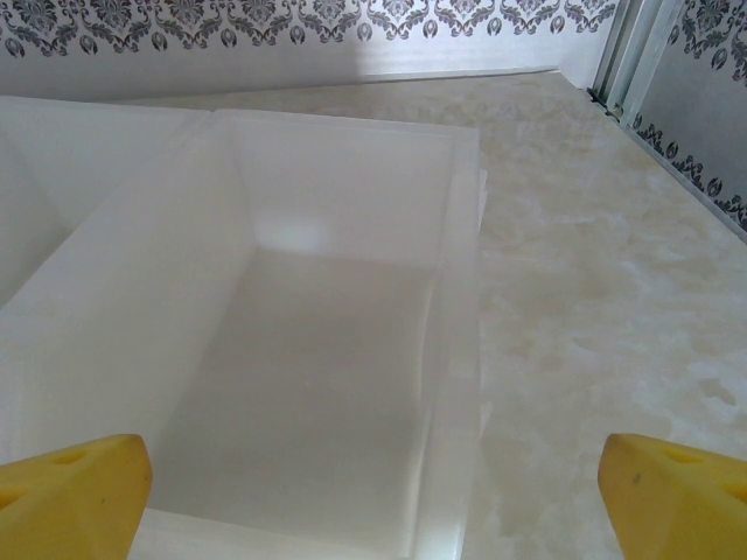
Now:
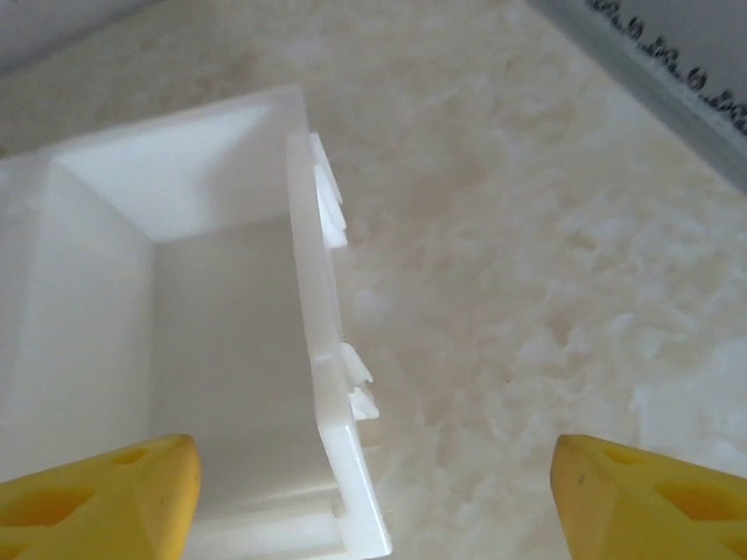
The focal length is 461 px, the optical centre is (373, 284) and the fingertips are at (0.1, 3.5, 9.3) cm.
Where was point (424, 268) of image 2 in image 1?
[529, 360]
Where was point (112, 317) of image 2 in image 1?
[198, 282]
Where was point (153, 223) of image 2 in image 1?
[269, 224]
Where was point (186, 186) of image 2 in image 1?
[328, 196]
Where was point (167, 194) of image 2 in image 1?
[303, 195]
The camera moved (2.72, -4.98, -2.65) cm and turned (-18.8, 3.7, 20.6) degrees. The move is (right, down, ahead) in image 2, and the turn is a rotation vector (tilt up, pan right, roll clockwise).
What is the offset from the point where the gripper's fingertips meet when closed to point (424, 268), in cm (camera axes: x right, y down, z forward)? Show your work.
Match in image 1: (529, 360)
Lens distortion: small
Without the rotation = (529, 360) rotated by (18.8, -3.7, -20.6) degrees = (489, 156)
Shift in y = 156 − 268 = -112 px
Pixels from centre = 156 − 284 = -128 px
Depth = (focal length × move down − pixels from centre × move ahead) ÷ shift = (461 × (-4.98) − (-128) × (-2.65)) ÷ (-112) = (-2295.78 − 339.2) ÷ (-112) = -2634.98 ÷ (-112) = 23.5 cm
Right of the camera = (x − centre x) × depth ÷ focal length = (424 − 373) × 23.5 ÷ 461 = 2.6 cm
Down from the camera = (y − centre y) × depth ÷ focal length = (268 − 284) × 23.5 ÷ 461 = -0.8 cm
From the fingertips = (right, down, depth) − fingertips = (2.6, -0.8, 23.5) − (0.1, 3.5, 9.3) = (2.5, -4.3, 14.2) cm
Between the fingers? no
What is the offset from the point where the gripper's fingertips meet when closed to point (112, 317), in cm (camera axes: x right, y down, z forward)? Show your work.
Match in image 1: (198, 282)
Lens distortion: small
Without the rotation = (198, 282) rotated by (18.8, -3.7, -20.6) degrees = (140, 200)
Shift in y = 200 − 317 = -117 px
Pixels from centre = 200 − 284 = -84 px
Depth = (focal length × move down − pixels from centre × move ahead) ÷ shift = (461 × (-4.98) − (-84) × (-2.65)) ÷ (-117) = (-2295.78 − 222.6) ÷ (-117) = -2518.38 ÷ (-117) = 21.5 cm
Right of the camera = (x − centre x) × depth ÷ focal length = (112 − 373) × 21.5 ÷ 461 = -12.2 cm
Down from the camera = (y − centre y) × depth ÷ focal length = (317 − 284) × 21.5 ÷ 461 = 1.5 cm
From the fingertips = (right, down, depth) − fingertips = (-12.2, 1.5, 21.5) − (0.1, 3.5, 9.3) = (-12.3, -2.0, 12.2) cm
Between the fingers? no
